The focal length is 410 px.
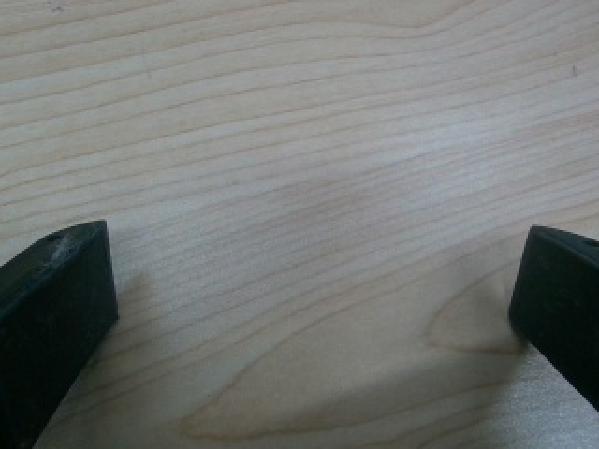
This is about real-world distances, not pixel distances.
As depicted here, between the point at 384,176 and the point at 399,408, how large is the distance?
0.195 ft

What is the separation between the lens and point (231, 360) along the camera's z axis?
3.66 inches

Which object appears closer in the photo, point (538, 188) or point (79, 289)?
point (79, 289)

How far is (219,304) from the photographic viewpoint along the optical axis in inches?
3.86

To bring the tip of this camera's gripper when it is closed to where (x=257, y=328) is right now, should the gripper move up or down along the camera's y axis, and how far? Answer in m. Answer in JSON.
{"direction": "down", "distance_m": 0.017}

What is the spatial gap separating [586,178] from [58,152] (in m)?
0.151

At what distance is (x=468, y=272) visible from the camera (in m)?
0.105

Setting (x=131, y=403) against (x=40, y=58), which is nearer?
(x=131, y=403)

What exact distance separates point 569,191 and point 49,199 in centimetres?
14.4

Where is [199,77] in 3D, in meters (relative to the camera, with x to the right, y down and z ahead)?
(-0.032, -0.046, 0.126)

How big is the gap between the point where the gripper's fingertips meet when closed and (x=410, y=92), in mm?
60

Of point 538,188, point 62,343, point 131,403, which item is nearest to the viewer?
point 62,343

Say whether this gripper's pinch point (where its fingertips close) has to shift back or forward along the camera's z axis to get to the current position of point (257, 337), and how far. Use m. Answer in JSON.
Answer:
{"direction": "back", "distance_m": 0.019}

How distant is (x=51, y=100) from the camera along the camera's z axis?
0.393ft

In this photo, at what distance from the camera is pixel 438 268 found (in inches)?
4.15

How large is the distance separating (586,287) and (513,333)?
36 mm

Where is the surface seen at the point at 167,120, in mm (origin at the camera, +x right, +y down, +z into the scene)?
(-40, -31, 119)

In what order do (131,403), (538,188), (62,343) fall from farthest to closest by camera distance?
(538,188) > (131,403) > (62,343)

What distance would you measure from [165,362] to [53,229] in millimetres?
47

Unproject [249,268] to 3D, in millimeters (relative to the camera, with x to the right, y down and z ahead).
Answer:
(-13, 11, 102)

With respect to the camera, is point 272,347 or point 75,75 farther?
point 75,75

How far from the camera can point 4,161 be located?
4.34 inches

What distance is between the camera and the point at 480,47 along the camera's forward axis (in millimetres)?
138

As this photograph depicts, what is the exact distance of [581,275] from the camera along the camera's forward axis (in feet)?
0.225

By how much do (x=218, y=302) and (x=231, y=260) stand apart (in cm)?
1.1

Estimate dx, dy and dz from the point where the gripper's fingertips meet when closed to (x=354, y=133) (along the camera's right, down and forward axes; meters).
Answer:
(0.013, -0.034, 0.007)

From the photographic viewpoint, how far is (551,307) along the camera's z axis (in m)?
0.075
